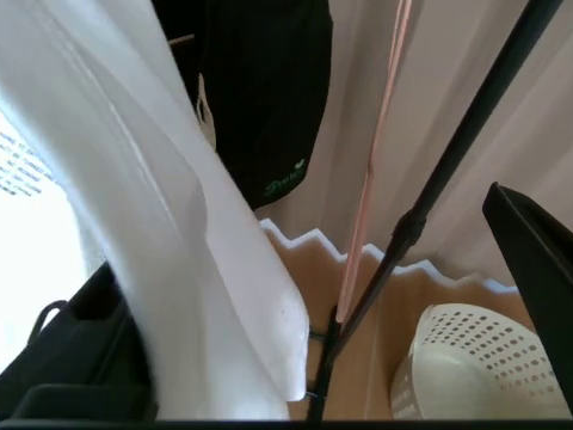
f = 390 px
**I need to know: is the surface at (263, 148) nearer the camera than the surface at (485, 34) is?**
yes

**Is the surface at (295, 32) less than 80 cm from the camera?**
yes

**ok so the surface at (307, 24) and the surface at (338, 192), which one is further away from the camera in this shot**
surface at (338, 192)

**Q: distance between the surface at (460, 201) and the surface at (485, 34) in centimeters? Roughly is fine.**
45

